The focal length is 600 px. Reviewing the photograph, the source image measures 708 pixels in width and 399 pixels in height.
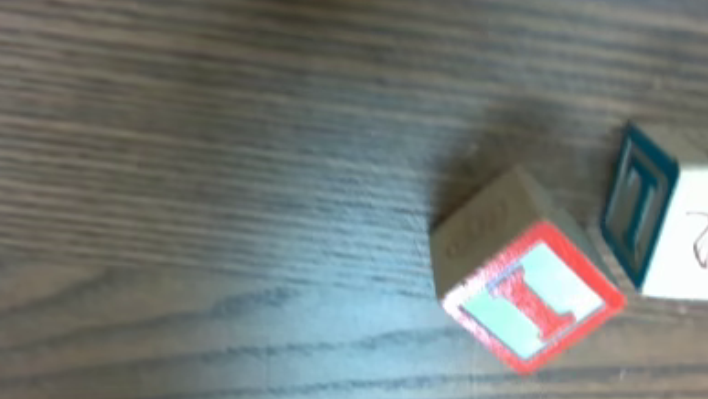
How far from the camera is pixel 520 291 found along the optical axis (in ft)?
0.403

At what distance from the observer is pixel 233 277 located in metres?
0.162

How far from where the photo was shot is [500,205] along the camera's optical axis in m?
0.133

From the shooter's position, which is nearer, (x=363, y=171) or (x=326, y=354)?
(x=363, y=171)

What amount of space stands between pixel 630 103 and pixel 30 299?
16.5 centimetres

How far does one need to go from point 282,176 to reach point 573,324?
7.6 centimetres

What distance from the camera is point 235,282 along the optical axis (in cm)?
16.2

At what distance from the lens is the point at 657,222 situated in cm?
11.7

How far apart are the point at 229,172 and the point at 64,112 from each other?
0.040 meters

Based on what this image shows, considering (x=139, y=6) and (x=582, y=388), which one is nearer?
(x=139, y=6)

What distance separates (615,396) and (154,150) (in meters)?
0.148

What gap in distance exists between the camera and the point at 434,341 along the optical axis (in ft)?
0.550

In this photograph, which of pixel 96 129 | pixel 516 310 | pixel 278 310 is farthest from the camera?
pixel 278 310

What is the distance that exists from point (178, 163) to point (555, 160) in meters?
0.091

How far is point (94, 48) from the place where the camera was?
0.137 meters

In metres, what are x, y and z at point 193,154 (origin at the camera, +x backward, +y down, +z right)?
(-0.147, -0.011, -0.039)

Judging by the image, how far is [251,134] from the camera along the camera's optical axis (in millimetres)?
144

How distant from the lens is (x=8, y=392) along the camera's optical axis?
18.4 cm

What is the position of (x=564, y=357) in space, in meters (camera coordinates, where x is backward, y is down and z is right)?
(-0.168, 0.046, 0.061)

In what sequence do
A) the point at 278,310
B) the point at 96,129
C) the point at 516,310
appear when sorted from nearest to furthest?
the point at 516,310
the point at 96,129
the point at 278,310

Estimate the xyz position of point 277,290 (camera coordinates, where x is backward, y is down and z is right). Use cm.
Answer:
(-16.3, 2.5, -2.1)

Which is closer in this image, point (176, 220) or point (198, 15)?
point (198, 15)
